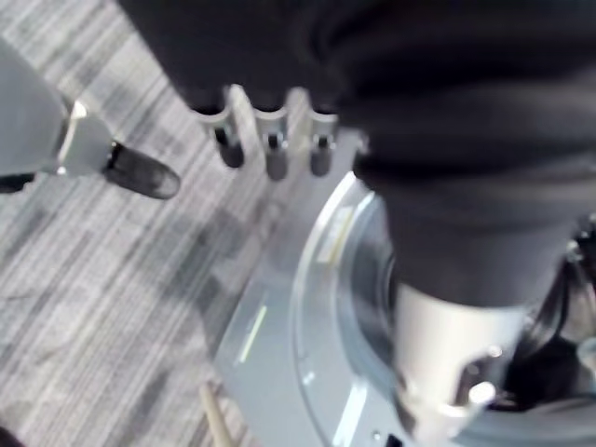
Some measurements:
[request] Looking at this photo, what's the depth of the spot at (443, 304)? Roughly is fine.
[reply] ~6 cm
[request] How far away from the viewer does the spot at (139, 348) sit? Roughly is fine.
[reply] ~50 cm
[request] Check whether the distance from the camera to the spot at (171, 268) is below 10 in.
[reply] no
